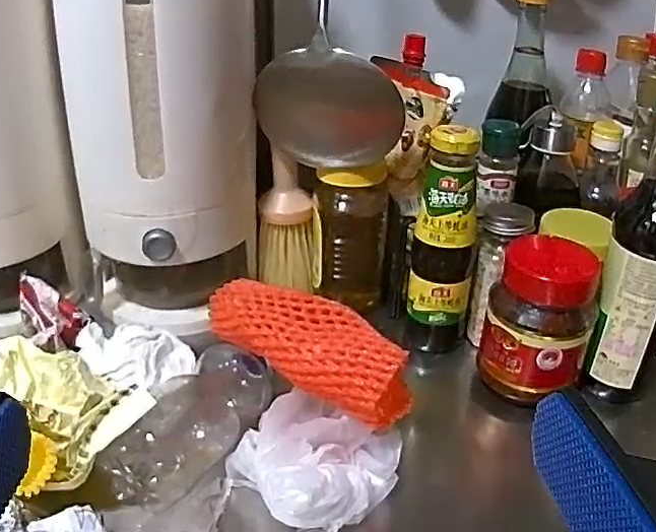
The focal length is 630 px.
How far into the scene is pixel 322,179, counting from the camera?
51.5 centimeters

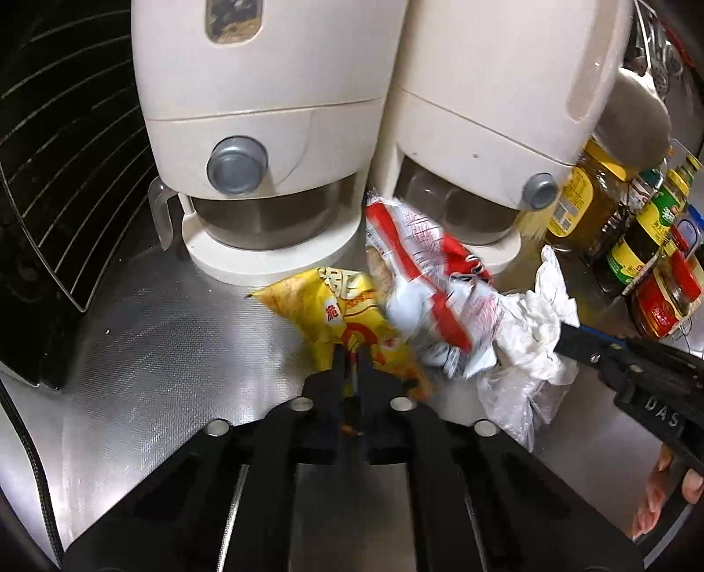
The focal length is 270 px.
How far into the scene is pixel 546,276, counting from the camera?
13.7 centimeters

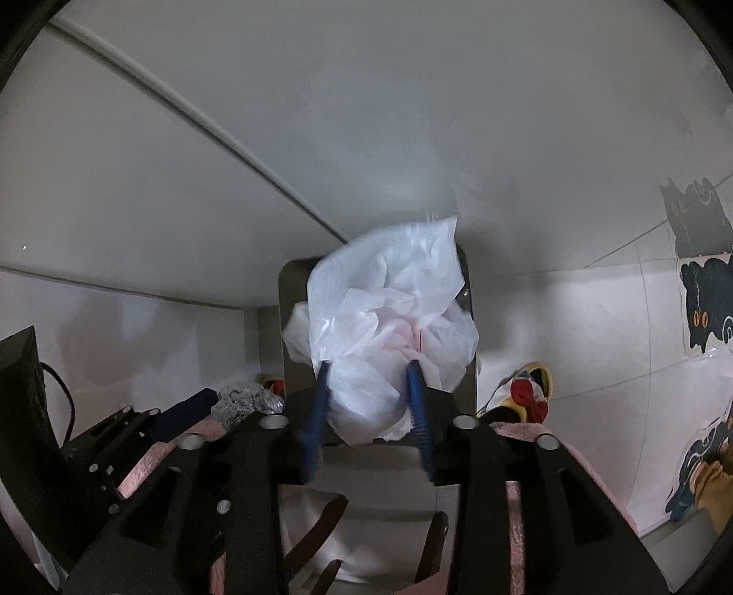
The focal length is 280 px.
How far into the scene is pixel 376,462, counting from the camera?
59.7 centimeters

